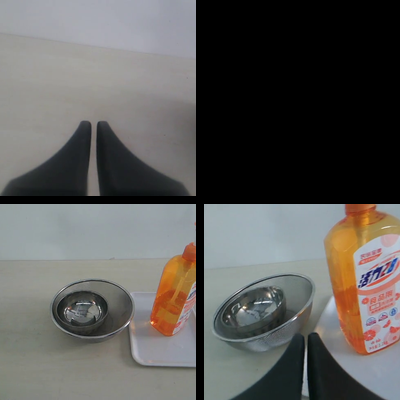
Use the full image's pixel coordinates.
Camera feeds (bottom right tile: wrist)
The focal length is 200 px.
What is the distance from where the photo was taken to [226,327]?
0.404 m

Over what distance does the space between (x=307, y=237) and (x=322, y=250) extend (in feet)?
0.216

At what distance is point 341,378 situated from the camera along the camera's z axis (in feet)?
0.238

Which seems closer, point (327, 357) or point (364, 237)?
point (327, 357)

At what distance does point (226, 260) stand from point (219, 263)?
0.172 ft

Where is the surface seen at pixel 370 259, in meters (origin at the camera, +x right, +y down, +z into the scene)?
(0.081, -0.050, 0.233)

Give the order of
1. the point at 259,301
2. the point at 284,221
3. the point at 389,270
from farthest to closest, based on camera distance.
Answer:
the point at 284,221 → the point at 259,301 → the point at 389,270

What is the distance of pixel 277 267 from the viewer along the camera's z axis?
77.4 cm

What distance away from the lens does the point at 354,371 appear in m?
0.318

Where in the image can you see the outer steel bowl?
(265,312)

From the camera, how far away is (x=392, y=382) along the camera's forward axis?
0.935ft

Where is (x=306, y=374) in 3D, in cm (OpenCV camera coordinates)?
(0.2, 3.8, 10.7)

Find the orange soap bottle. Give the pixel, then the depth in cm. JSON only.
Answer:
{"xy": [367, 277], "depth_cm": 24.6}

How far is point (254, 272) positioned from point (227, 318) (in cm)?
39.7

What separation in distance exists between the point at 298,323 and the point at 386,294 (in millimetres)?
160

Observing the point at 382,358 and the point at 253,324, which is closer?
the point at 382,358

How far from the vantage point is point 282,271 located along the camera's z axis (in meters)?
0.733

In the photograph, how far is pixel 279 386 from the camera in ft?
0.220

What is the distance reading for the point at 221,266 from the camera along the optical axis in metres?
0.957
